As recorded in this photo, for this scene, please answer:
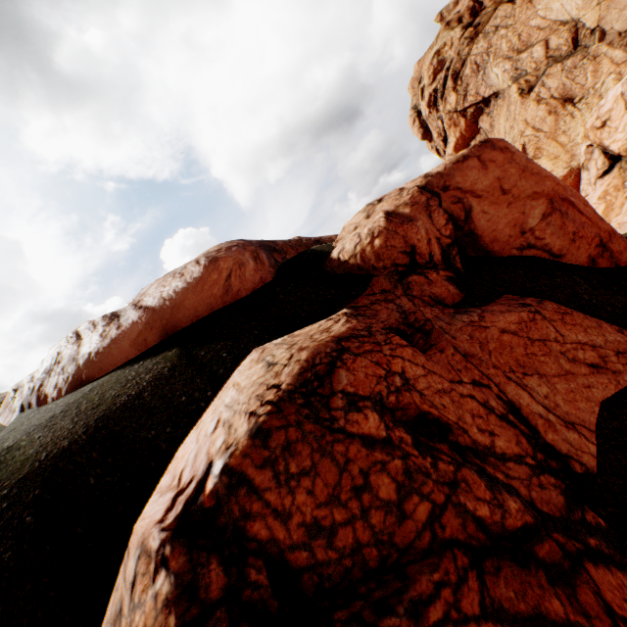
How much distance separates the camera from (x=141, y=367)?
221 inches

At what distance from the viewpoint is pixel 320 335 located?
13.6ft

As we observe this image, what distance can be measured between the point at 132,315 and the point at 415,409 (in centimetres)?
612

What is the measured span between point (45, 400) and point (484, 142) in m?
11.3

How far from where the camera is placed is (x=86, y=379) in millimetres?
5965

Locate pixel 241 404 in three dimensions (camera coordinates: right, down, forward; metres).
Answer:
(-0.76, 0.96, 3.31)

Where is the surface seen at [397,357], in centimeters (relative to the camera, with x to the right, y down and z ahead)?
(100, 52, 373)

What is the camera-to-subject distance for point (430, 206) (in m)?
6.79

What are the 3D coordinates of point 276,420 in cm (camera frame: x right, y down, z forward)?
(-33, 97, 282)

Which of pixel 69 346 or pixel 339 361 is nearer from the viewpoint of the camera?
pixel 339 361

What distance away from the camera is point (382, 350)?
3832mm

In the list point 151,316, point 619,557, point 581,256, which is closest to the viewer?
point 619,557

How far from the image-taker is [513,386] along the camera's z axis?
423 cm

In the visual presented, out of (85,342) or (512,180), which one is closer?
(85,342)

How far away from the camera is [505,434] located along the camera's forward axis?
12.1ft

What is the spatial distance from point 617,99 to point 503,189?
815 inches

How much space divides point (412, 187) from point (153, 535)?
782cm

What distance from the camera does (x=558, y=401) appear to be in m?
4.23

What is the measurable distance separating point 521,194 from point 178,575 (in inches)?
346

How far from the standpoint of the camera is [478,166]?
24.6 feet

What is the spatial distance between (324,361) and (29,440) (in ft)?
16.1

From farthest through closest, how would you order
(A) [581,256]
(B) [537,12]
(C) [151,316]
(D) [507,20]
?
(D) [507,20]
(B) [537,12]
(A) [581,256]
(C) [151,316]

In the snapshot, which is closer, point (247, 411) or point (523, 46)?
point (247, 411)
